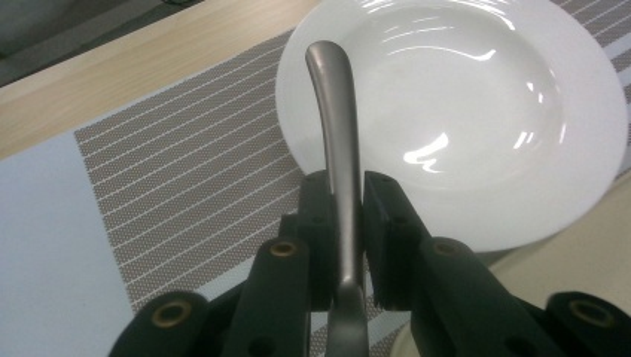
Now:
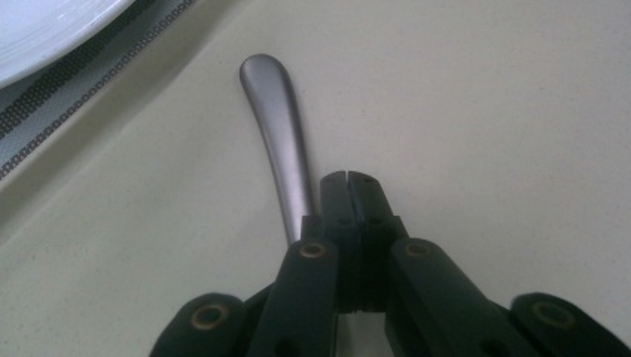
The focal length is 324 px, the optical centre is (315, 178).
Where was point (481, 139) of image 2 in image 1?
out of view
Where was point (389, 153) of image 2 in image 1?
out of view
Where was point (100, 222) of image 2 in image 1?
hidden
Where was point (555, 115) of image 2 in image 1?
out of view
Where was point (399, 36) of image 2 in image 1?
out of view
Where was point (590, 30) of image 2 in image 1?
out of view
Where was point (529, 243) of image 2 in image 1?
out of view
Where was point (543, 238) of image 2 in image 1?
out of view
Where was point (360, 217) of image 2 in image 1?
on the gripper
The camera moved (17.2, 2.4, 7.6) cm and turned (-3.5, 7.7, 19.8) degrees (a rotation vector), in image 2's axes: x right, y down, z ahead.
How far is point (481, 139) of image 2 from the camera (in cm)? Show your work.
In image 1: out of view, so can't triangulate
Estimated depth ≈ 12.4 cm
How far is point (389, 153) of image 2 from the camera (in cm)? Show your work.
In image 1: out of view, so can't triangulate
Estimated depth ≈ 12.3 cm
